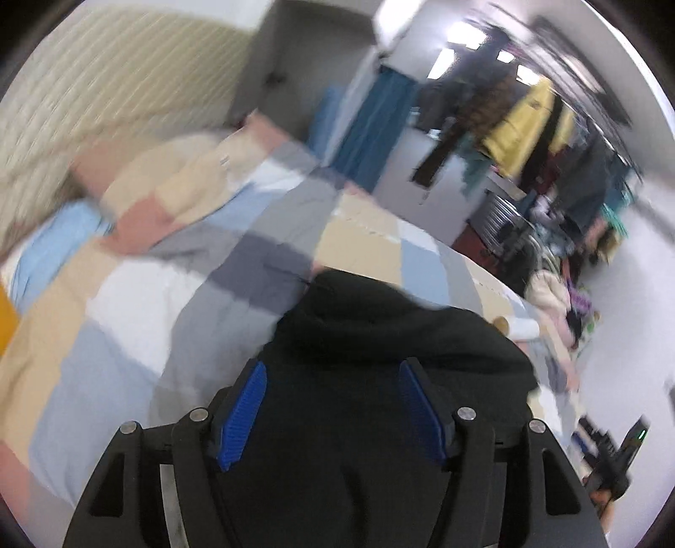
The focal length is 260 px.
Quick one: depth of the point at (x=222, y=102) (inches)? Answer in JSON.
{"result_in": 31.6}
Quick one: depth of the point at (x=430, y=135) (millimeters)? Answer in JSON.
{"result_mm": 1815}
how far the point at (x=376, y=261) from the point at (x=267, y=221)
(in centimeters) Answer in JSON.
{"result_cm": 30.2}
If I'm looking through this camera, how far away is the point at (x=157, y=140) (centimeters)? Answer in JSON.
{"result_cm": 50.0}
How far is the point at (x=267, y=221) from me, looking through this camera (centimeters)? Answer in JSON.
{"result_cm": 59.9}
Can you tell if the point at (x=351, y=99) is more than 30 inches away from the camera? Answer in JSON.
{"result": true}
